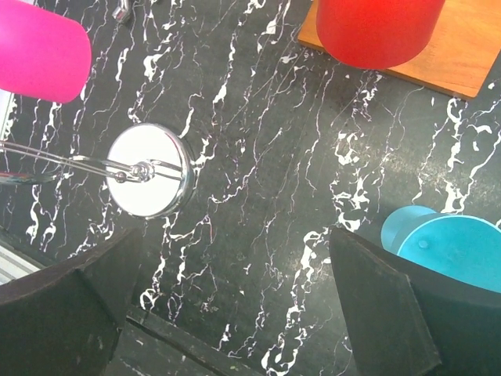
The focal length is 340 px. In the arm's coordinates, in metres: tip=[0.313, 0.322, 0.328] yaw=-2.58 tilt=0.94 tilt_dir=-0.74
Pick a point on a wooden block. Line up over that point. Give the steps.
Wooden block: at (449, 68)
Where the gripper would land: (312, 208)
Offset right in the image ≈ 0.155 m
Offset up in the image ≈ 0.156 m
Image right, in the arm's axes = (cos(yaw), sin(yaw)) = (cos(-2.58), sin(-2.58)) = (-0.846, -0.533)
Image up, in the arm's axes = (-sin(yaw), cos(yaw)) = (0.533, -0.846)
Move = offset right × image right + offset up × image up = 0.155 × (-0.846, -0.533) + 0.156 × (0.533, -0.846) = (-0.048, -0.215) m
New position = tip + move = (0.313, 0.322) + (-0.048, -0.215) = (0.265, 0.107) m
Distance to move = √((-0.048)² + (-0.215)²) = 0.220 m
Lined up before the move (within 0.02 m)? 0.220 ≥ 0.02, so no
